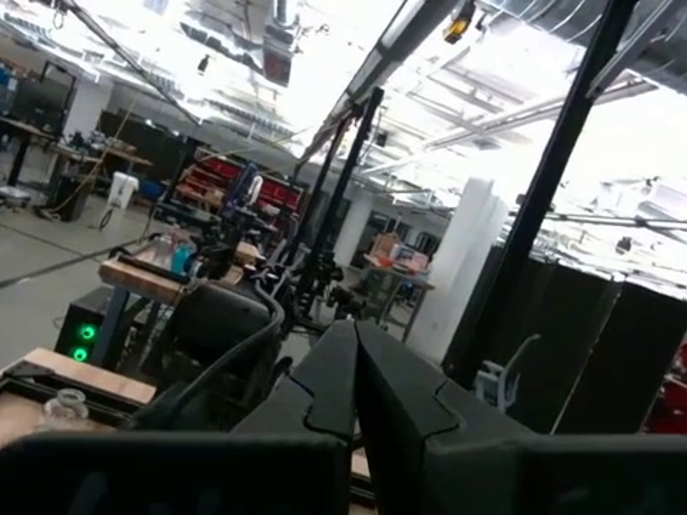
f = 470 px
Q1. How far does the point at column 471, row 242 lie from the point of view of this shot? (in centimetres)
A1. 503.1

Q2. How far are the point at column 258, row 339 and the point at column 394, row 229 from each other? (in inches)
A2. 200.2

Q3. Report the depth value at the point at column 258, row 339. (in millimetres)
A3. 321

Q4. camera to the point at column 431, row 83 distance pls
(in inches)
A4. 174.5

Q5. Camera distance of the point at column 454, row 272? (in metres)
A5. 5.073

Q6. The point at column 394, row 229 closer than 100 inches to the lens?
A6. No

